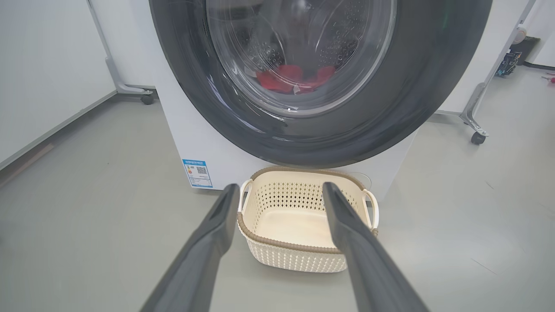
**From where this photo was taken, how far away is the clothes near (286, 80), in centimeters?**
It's 46.9 cm away.

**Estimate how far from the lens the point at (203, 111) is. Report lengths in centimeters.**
It's 43.5 cm away.

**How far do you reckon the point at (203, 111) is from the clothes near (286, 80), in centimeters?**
Estimated: 19.2 cm.

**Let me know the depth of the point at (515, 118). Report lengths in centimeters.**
Its depth is about 121.2 cm.

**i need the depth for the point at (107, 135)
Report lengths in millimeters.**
Around 908 mm.

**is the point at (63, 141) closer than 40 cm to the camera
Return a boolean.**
False

